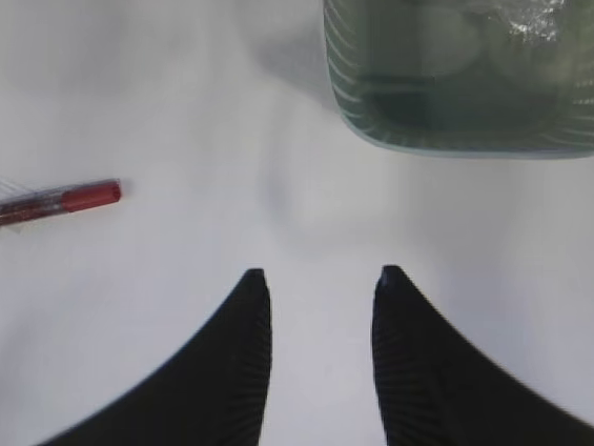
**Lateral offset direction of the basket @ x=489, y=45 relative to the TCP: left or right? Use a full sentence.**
The side of the gripper that the basket @ x=489, y=45 is on is the right.

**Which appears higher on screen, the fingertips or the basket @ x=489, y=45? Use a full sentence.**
The basket @ x=489, y=45 is higher in the shot.

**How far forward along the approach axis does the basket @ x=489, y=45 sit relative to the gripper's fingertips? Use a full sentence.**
Along the gripper's pointing direction, the basket @ x=489, y=45 lies ahead of the fingertips by 8.3 inches.

